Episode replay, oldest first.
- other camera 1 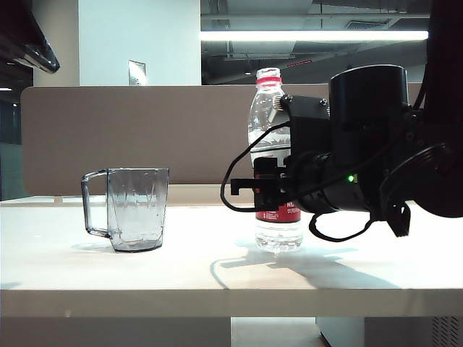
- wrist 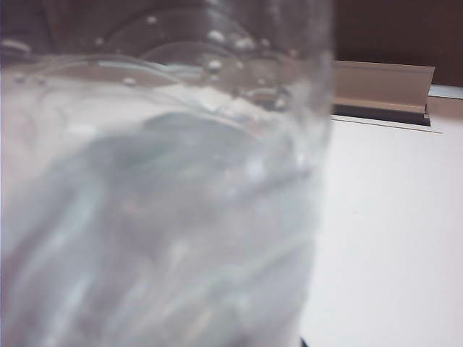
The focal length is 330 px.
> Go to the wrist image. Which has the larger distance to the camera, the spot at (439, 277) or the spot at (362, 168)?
The spot at (362, 168), by depth.
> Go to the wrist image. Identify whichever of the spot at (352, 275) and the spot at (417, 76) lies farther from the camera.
The spot at (417, 76), I'd say.
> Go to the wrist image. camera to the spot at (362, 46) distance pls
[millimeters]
Looks like 508 millimeters.
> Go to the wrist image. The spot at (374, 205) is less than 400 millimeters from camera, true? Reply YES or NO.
YES.
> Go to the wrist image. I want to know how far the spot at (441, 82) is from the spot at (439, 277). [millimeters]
They're about 392 millimeters apart.
